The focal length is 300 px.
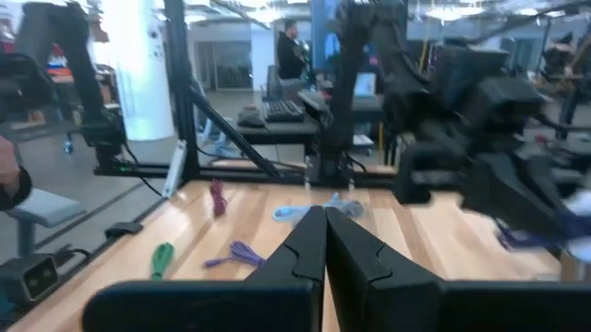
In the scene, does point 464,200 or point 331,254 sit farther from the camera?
point 464,200

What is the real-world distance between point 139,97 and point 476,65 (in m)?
3.876

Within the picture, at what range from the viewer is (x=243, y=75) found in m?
4.452

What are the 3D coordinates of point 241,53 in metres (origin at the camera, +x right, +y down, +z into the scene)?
(-0.798, -1.666, 4.372)

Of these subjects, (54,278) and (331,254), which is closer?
(331,254)

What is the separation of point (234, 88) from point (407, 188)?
4.513 metres

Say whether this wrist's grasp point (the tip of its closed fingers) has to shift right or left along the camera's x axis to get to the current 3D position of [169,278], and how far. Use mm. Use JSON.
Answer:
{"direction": "left", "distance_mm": 189}

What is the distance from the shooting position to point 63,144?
12.121ft

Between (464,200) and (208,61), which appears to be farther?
(208,61)

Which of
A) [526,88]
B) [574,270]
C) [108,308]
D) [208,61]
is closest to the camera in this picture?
[108,308]

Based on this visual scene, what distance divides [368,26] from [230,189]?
45.9 cm

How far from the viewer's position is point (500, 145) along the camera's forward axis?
264 mm

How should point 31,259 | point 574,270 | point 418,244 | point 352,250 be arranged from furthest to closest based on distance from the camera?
1. point 418,244
2. point 31,259
3. point 574,270
4. point 352,250

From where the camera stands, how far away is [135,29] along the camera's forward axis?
3.328 metres

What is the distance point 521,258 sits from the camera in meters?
0.462

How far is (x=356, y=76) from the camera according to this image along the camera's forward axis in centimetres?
61.3

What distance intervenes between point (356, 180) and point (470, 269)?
338mm

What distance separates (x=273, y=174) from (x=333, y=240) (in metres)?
0.668

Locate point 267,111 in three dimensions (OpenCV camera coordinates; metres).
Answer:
(-0.117, -0.231, 1.229)

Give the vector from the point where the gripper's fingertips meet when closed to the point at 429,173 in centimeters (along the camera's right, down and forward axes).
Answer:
(11.4, -1.3, 16.9)

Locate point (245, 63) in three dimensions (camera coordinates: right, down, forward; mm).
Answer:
(-750, -1542, 4408)

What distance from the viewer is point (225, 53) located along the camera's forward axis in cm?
436.5

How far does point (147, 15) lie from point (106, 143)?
3255 mm

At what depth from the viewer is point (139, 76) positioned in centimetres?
345.8

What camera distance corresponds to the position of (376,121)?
1.052m

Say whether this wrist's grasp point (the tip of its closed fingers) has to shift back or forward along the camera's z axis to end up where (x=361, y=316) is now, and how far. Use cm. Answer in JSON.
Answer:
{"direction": "back", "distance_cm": 4.5}

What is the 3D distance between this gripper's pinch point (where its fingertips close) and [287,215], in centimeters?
48.5
